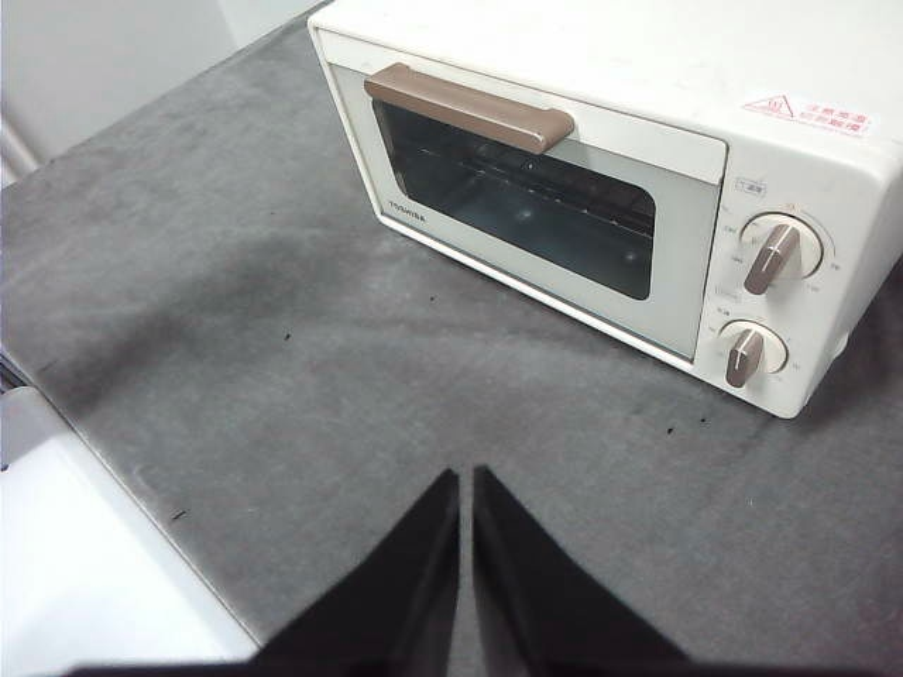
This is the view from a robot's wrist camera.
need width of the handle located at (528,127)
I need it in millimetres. around 23 millimetres
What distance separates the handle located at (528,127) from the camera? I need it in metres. around 0.315 metres
